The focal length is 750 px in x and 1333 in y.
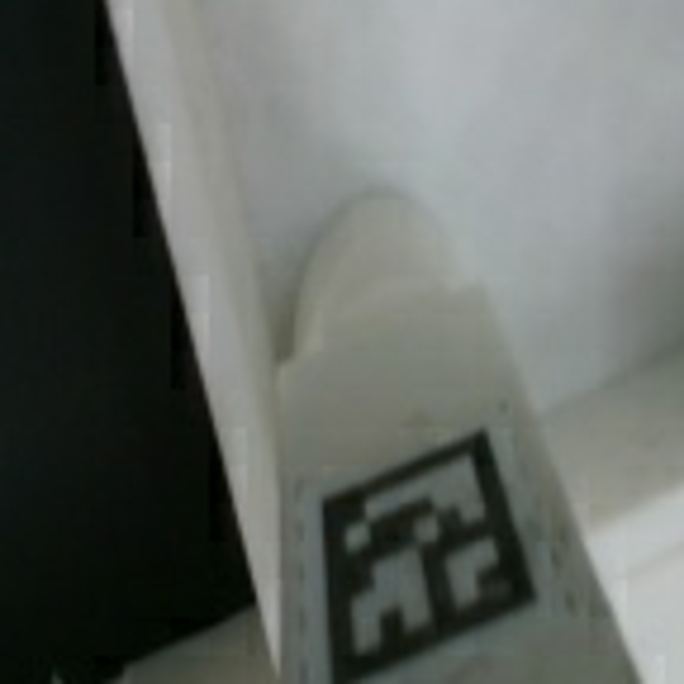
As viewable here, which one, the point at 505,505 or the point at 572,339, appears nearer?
the point at 505,505

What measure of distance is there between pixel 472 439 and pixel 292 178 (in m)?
0.056

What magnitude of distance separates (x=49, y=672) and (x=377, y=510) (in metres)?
0.098

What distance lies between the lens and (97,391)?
141mm

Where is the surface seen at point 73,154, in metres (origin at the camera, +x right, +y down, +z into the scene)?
(-0.045, -0.018, 0.131)

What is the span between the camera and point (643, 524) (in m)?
0.122

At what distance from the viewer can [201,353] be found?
110 millimetres

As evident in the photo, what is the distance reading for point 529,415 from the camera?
8.7 cm

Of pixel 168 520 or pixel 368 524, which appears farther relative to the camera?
pixel 168 520

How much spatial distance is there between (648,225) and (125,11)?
0.307ft

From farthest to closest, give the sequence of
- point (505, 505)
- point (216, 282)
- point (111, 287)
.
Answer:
1. point (111, 287)
2. point (216, 282)
3. point (505, 505)

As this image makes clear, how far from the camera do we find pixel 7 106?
0.129 metres

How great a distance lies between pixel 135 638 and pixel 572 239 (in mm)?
97

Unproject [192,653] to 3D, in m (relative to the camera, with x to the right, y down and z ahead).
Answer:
(-0.030, 0.035, 0.154)

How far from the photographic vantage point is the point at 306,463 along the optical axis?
0.093 m

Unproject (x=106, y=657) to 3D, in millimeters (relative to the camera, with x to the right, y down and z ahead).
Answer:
(-47, 36, 155)

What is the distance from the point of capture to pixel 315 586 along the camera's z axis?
8.0 cm

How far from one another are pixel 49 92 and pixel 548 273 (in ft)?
0.290

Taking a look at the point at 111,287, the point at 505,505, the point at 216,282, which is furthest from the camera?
the point at 111,287

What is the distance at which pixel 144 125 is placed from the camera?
4.03 inches

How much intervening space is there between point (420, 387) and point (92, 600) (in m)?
0.084

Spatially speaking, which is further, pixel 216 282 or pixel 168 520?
pixel 168 520

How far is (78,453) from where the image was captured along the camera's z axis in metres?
0.144
